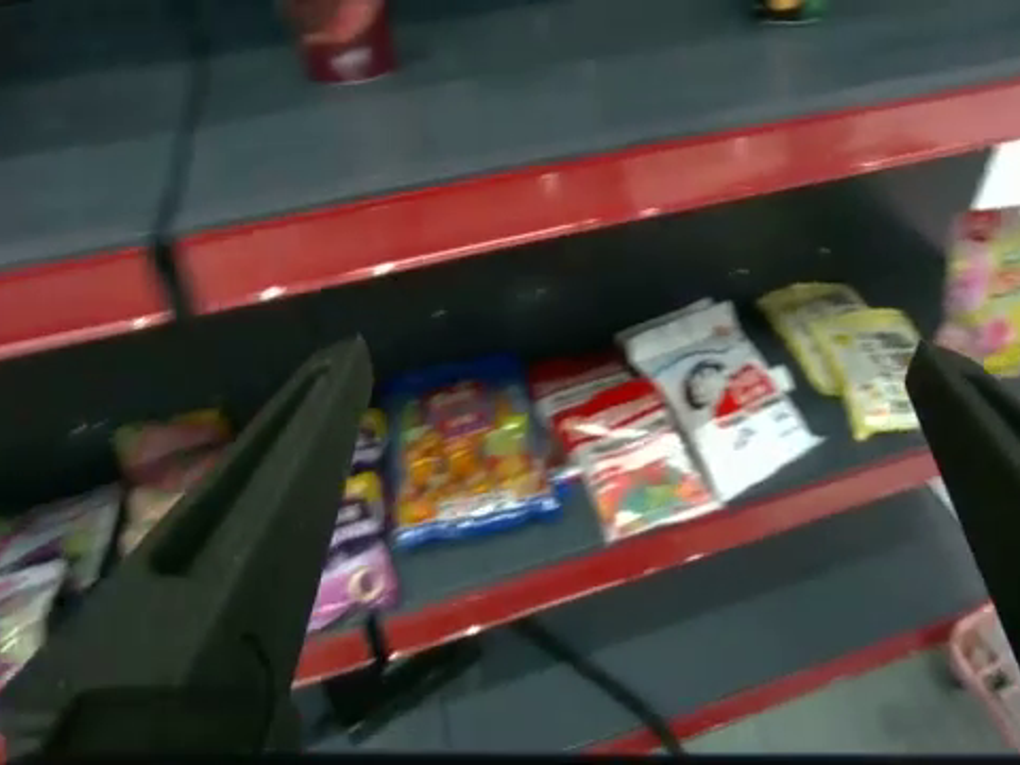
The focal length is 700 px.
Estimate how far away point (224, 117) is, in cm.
46.1
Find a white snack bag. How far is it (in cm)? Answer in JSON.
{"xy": [693, 353], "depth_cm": 76.3}
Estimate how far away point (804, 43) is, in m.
0.490
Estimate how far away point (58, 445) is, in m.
0.765
